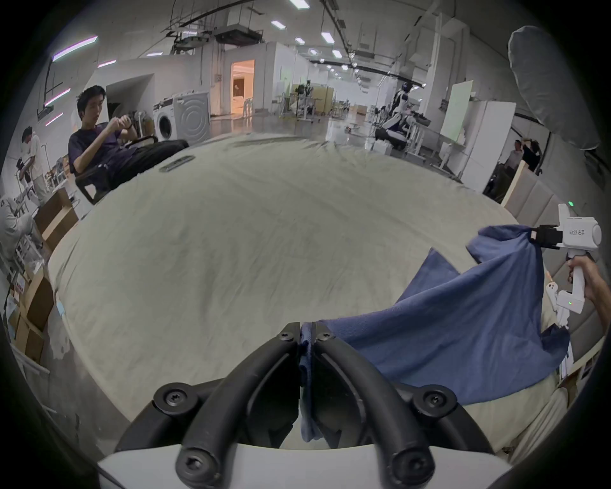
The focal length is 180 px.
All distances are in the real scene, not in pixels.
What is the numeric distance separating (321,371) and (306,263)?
0.20m

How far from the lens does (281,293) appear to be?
23.0 centimetres

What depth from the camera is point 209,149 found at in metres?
0.67

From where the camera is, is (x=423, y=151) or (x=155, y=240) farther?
(x=423, y=151)

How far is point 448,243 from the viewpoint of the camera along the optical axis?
34.8 centimetres

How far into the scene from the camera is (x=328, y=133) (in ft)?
11.59

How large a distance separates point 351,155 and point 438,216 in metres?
0.44

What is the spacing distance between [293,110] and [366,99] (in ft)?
8.42

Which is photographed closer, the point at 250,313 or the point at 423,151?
the point at 250,313

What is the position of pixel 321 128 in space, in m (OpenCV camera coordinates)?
(0.379, -2.860, 3.842)

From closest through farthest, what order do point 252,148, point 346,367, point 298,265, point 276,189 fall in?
point 346,367, point 298,265, point 276,189, point 252,148

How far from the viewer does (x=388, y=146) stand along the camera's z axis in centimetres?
255.7

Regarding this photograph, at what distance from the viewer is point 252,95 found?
4.92 meters

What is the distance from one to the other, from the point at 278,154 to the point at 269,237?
0.45 metres

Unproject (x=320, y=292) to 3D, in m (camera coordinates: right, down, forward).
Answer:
(0.020, 0.063, 0.237)

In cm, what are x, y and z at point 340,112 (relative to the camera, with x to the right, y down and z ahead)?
(122.5, -467.6, 519.0)

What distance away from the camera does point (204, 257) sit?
256 mm

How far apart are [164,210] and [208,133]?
2456 mm

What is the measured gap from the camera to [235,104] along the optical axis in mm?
5166

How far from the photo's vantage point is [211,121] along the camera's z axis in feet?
14.34

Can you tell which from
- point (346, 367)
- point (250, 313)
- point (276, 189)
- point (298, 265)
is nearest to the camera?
point (346, 367)

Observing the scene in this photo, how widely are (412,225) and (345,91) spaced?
22.601ft

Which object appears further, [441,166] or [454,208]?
[441,166]
